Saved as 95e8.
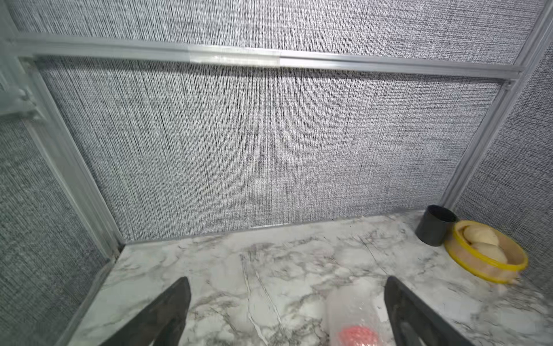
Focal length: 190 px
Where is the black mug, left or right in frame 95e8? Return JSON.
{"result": "right"}
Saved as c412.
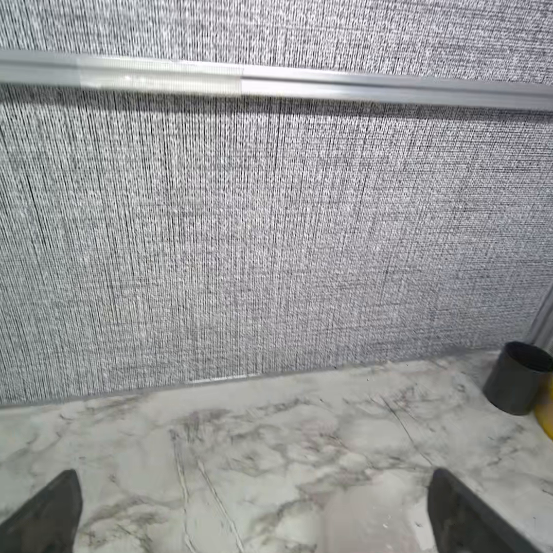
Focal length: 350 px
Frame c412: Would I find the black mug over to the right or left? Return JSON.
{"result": "right"}
